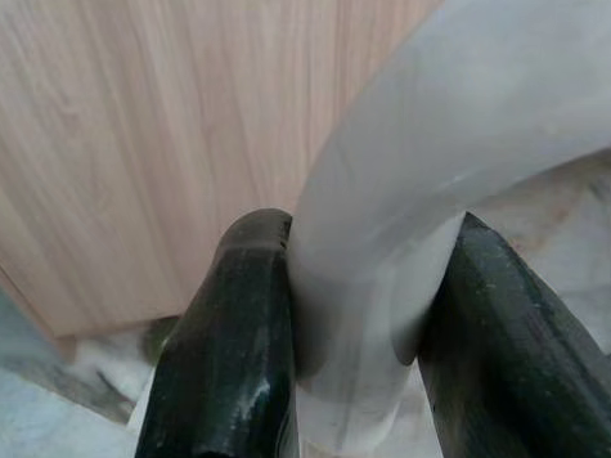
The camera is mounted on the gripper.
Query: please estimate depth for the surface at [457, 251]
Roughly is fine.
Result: 7 cm
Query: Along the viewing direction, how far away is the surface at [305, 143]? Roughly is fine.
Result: 61 cm
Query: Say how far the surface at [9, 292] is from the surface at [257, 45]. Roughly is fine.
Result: 46 cm
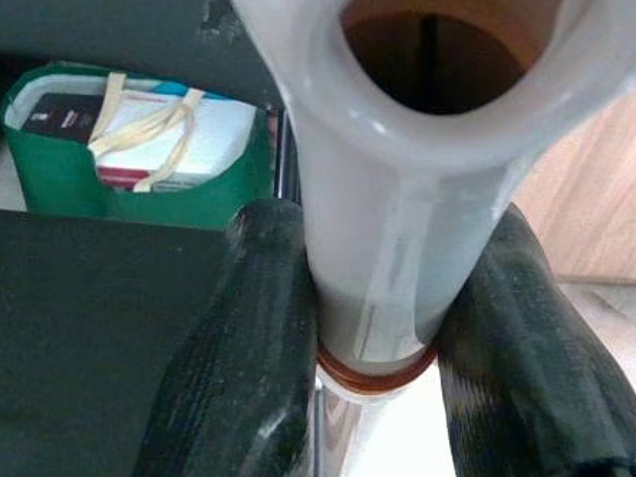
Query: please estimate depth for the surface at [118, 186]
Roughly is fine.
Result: 78 cm
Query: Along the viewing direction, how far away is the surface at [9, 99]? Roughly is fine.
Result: 83 cm
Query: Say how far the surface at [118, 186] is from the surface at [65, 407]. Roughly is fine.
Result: 43 cm
